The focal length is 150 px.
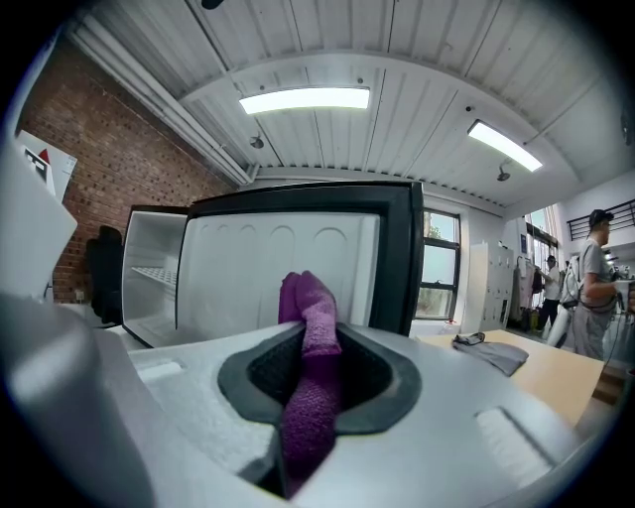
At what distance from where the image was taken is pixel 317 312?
105 millimetres

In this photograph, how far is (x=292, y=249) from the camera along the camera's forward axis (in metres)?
0.16

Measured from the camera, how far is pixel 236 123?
5.066 ft

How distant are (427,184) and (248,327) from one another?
3214mm

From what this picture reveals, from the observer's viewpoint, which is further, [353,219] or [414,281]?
[353,219]

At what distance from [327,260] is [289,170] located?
2900 millimetres

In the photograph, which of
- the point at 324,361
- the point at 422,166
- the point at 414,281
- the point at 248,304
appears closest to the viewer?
the point at 324,361

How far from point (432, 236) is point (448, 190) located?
0.96 meters

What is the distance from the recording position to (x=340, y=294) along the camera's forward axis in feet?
0.45

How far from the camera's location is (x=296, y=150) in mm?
2090

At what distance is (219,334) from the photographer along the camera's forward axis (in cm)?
19.2

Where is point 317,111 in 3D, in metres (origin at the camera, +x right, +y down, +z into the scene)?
(-0.020, -1.606, 1.363)

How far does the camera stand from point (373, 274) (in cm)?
12.8

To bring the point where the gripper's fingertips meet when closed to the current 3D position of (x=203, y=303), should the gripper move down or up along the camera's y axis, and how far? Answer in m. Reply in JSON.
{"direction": "down", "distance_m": 0.035}

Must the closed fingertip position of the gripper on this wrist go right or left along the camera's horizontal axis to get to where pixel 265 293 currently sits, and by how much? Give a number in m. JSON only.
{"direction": "left", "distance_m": 0.058}

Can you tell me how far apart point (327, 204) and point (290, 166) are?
2889 millimetres

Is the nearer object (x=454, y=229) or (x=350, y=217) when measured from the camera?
(x=350, y=217)

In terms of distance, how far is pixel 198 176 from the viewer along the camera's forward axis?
1767mm

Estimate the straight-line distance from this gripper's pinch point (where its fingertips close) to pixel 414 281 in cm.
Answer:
9.2

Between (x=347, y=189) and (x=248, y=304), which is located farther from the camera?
(x=248, y=304)

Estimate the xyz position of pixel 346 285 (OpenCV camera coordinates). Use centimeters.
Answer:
(2.5, 3.1, 13.6)

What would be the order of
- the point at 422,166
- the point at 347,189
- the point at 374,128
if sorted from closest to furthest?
1. the point at 347,189
2. the point at 374,128
3. the point at 422,166

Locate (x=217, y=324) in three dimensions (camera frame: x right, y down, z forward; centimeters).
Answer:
(-15.9, 11.5, 19.6)

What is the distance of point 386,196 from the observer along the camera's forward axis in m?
0.13

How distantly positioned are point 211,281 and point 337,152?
2434mm

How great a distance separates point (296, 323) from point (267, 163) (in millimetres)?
3089

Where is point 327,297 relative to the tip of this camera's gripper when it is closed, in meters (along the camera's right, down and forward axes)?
(0.013, -0.018, 0.006)
